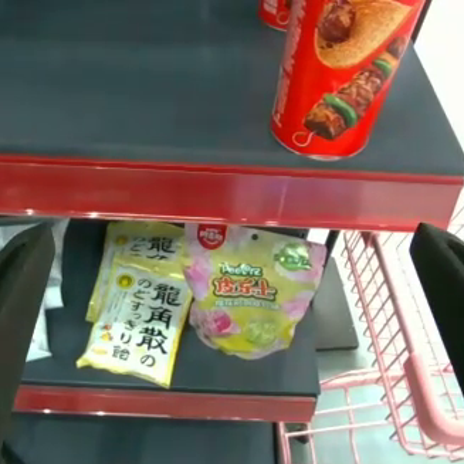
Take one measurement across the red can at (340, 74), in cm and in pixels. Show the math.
Physical size ≈ 6.0 cm
Endpoints: (285, 66), (391, 82)
Size in pixels = √((391 − 285)² + (82 − 66)²) = 107 px
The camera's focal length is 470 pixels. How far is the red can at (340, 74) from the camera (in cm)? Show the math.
Depth = focal length × physical size ÷ size in pixels = 470 × 6.0 ÷ 107 = 26.4 cm
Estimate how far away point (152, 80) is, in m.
0.35
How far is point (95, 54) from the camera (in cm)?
37.2
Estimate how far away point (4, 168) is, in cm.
29.9
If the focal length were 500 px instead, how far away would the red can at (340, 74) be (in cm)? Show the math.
Depth = focal length × physical size ÷ size in pixels = 500 × 6.0 ÷ 107 = 28.0 cm
